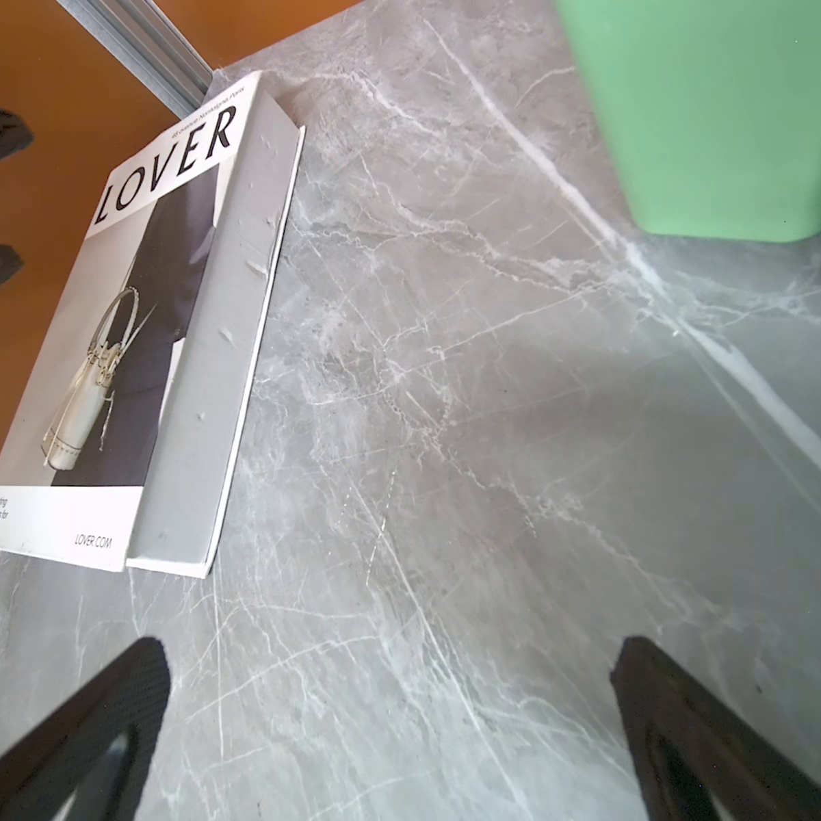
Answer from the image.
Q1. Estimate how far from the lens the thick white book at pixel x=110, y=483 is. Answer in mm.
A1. Roughly 205 millimeters.

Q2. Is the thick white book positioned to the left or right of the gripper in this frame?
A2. Left.

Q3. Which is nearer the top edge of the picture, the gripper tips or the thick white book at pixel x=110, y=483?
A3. The thick white book at pixel x=110, y=483.

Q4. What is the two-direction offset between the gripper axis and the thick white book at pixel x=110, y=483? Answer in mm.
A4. Left by 122 millimeters, down by 37 millimeters.

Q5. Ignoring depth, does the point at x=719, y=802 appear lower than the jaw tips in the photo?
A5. Yes.

